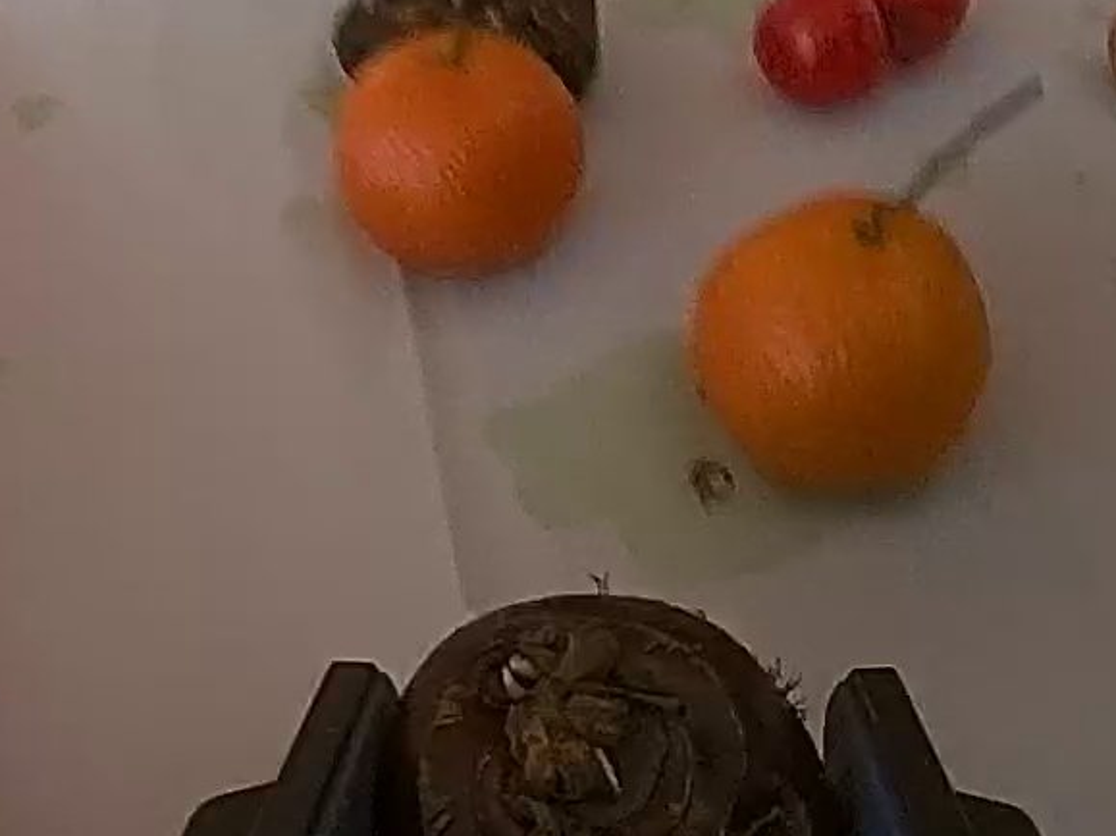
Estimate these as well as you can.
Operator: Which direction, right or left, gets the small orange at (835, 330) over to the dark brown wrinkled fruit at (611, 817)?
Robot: left
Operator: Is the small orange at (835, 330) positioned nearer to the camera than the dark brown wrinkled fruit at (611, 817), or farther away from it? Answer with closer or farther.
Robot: farther
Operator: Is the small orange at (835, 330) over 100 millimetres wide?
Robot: nope
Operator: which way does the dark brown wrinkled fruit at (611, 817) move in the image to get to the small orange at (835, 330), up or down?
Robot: up
